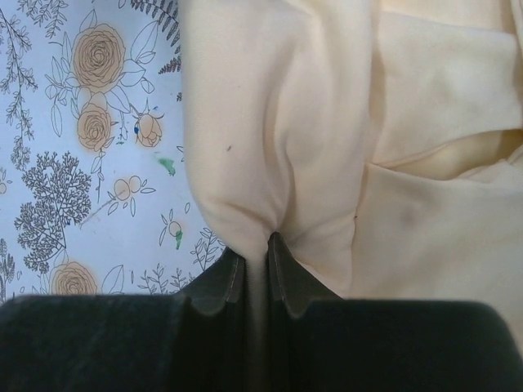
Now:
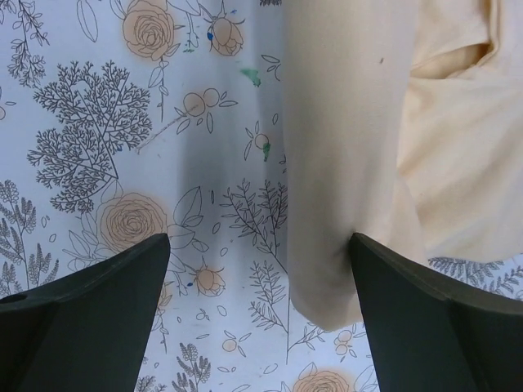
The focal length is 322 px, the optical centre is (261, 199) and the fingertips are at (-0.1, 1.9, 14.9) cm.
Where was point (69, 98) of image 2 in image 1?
[41, 179]
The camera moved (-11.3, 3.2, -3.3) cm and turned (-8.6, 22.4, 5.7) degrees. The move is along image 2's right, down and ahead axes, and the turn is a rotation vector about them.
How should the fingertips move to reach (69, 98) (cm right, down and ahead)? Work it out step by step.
Match in image 1: (41, 179)
Lens distortion: small
Without the rotation = (41, 179) rotated by (8.6, -22.4, -5.7) degrees = (-244, 149)
Shift in x = -244 − 69 = -313 px
Pixels from centre = -244 − 261 = -505 px
Depth = (focal length × move right − pixels from centre × move ahead) ÷ shift = (322 × (-11.3) − (-505) × (-3.3)) ÷ (-313) = (-3638.6 − 1666.5) ÷ (-313) = -5305.1 ÷ (-313) = 16.9 cm
Right of the camera ≈ -10.2 cm
Down from the camera ≈ -5.4 cm
Offset = (right, down, depth) − fingertips = (-10.2, -5.4, 16.9) − (-0.1, 1.9, 14.9) = (-10.1, -7.3, 2.0) cm
Would the fingertips close on that exact spot? no
